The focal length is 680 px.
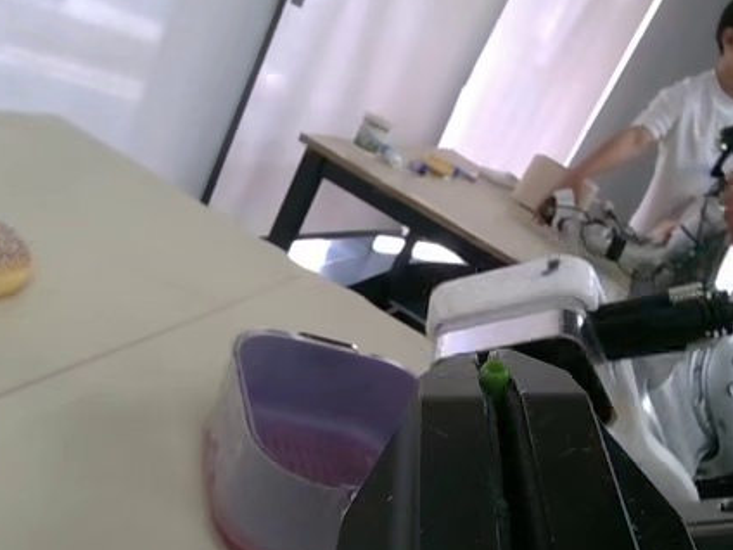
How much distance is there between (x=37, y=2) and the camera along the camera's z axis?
93.3 cm

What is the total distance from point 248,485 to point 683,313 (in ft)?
0.799

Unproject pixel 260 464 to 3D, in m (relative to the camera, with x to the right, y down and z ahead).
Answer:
(-0.051, 0.092, 0.329)

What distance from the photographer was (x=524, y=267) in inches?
6.63

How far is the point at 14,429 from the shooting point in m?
0.377

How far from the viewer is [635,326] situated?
158mm

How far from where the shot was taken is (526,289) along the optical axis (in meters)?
0.163

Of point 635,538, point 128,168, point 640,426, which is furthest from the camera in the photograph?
point 128,168

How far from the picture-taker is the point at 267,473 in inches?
12.93

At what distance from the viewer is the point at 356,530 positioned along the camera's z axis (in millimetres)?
63

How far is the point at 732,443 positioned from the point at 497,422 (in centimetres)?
23.9

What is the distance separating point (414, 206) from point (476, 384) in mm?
1357

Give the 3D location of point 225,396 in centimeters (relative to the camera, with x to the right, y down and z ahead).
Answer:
(-7.7, 6.8, 38.0)

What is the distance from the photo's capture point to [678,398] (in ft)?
0.834

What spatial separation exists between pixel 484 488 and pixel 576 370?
108 millimetres

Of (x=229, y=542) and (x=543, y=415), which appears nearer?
(x=543, y=415)

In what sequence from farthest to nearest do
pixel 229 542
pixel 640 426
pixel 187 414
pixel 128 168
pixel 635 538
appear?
pixel 128 168, pixel 187 414, pixel 229 542, pixel 640 426, pixel 635 538

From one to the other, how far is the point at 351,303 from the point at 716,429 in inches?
20.73

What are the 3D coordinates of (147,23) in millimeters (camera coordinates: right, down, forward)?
(-335, -387, 1106)

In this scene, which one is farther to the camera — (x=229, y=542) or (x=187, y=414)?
(x=187, y=414)

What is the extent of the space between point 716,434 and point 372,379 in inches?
9.93

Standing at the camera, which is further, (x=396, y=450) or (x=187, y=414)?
(x=187, y=414)

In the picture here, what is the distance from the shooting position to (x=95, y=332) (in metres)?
0.485
